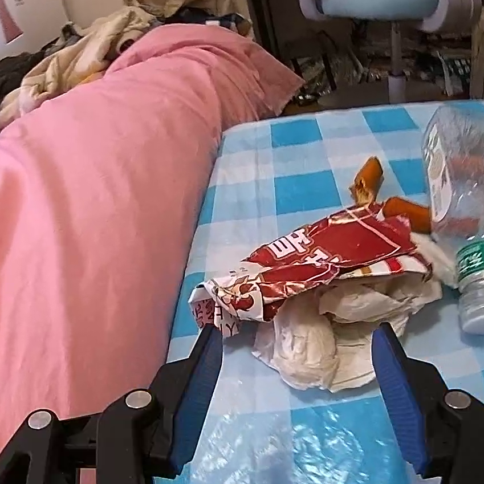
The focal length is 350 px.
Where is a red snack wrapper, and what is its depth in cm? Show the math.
Pixel: (352, 244)
Edges: (188, 301), (410, 235)
Apparent span = sqrt((410 - 188)**2 + (301 - 235)**2) = 232 px
Real span ~ 14.4 cm
Distance = focal length * real span / apparent span = 350 * 14.4 / 232 = 21.7 cm
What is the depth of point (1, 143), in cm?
48.5
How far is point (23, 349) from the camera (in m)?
0.174
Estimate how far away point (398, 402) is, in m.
0.091
